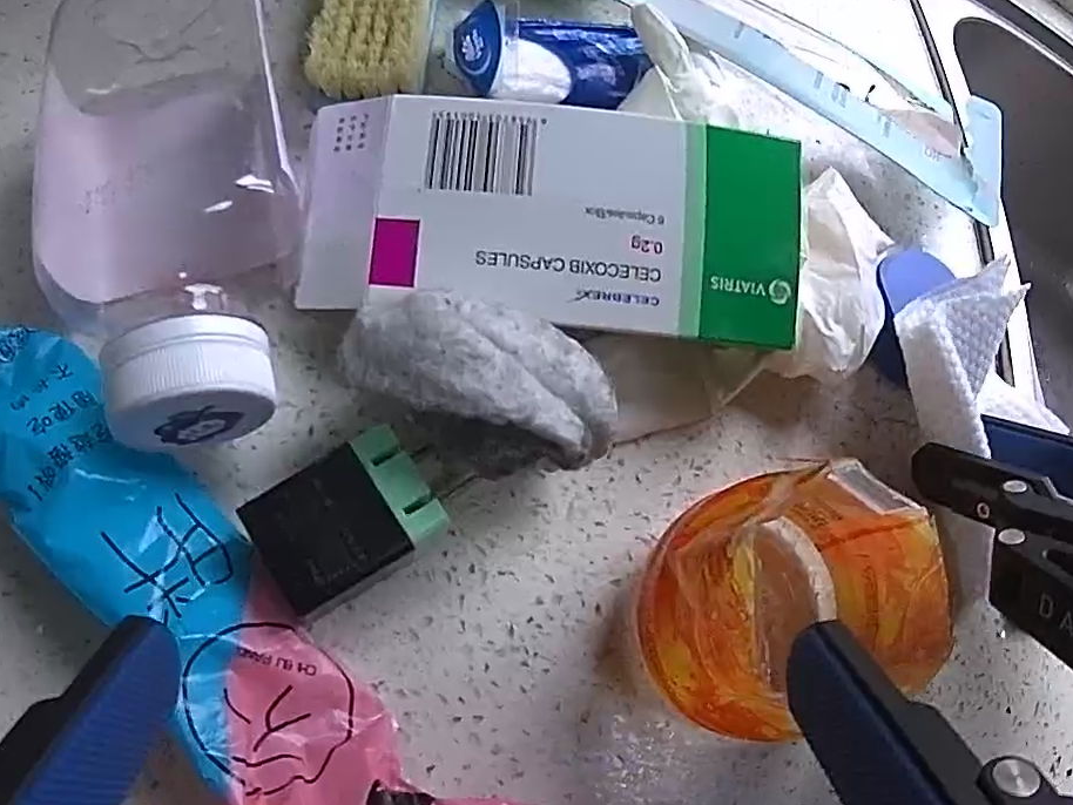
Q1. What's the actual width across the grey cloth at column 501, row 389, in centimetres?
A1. Around 3.5 centimetres.

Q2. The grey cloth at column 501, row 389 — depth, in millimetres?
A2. Around 135 millimetres.

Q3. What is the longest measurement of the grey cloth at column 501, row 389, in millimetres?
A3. Around 61 millimetres.

